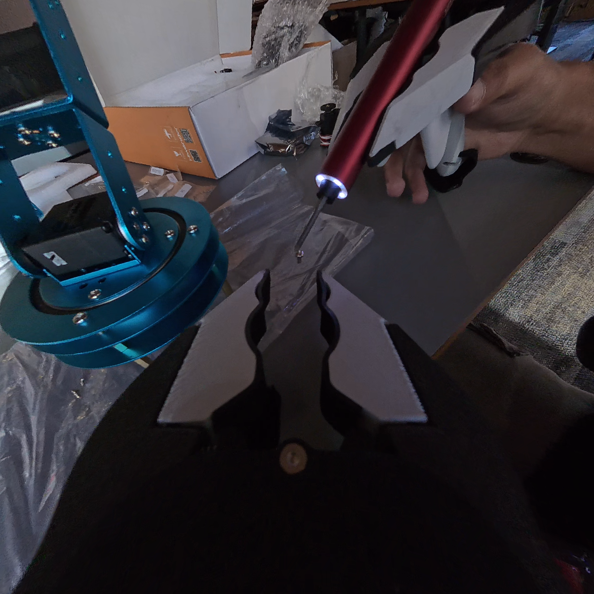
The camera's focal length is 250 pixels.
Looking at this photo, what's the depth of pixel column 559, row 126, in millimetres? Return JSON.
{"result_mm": 211}
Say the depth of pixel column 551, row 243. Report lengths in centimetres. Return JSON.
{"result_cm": 113.1}
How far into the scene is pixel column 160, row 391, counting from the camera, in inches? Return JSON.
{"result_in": 2.7}
